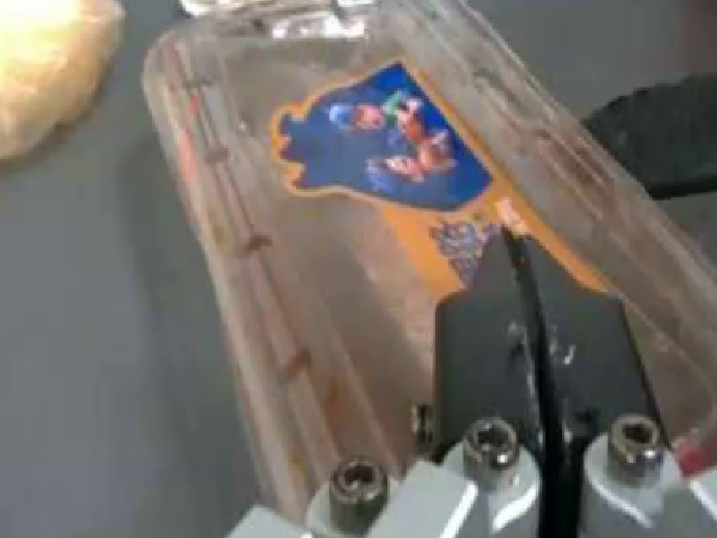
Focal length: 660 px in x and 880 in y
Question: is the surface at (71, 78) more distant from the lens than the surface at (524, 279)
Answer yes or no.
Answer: Yes

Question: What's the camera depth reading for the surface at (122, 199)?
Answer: Roughly 230 millimeters

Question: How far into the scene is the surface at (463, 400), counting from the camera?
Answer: Roughly 103 millimeters

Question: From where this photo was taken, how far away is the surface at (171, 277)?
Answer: Roughly 207 millimeters

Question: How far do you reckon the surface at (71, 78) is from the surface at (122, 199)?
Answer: Roughly 39 millimeters

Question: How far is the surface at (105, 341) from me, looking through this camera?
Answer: Roughly 193 millimeters

